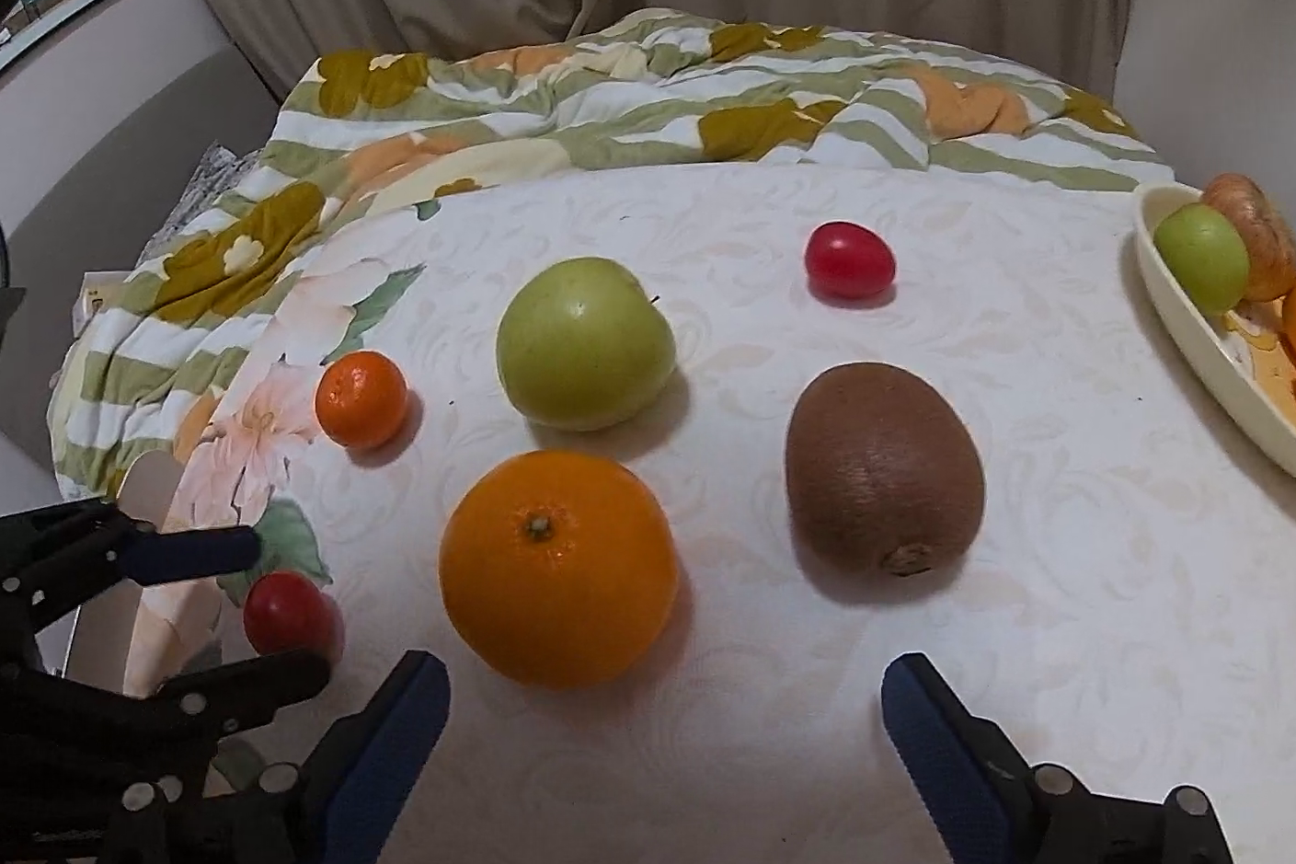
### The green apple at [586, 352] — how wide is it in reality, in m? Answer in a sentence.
Width-wise, the green apple at [586, 352] comes in at 0.050 meters.

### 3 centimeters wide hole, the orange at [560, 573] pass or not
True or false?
False

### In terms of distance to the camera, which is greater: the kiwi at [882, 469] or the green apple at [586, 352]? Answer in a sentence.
Between the kiwi at [882, 469] and the green apple at [586, 352], the object deeper in the scene is the green apple.

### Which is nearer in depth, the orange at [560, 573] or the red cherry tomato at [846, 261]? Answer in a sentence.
In the comparison between the orange at [560, 573] and the red cherry tomato at [846, 261], the closer to the camera is the orange.

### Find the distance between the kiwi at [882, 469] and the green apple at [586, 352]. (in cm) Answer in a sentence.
As the crow flies, the kiwi at [882, 469] to the green apple at [586, 352] is 8.3 centimeters.

